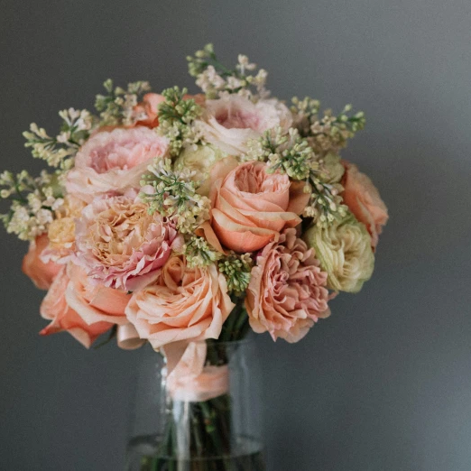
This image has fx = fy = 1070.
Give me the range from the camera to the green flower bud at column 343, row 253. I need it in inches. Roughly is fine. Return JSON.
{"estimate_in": 30}
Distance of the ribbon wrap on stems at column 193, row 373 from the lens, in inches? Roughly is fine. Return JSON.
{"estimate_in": 31}
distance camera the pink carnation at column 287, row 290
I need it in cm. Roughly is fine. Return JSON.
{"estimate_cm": 74}
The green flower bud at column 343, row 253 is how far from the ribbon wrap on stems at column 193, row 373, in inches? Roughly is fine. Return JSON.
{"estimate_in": 6}
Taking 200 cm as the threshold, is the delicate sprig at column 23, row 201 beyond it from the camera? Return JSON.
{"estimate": false}
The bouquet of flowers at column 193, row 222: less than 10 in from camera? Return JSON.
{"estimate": false}
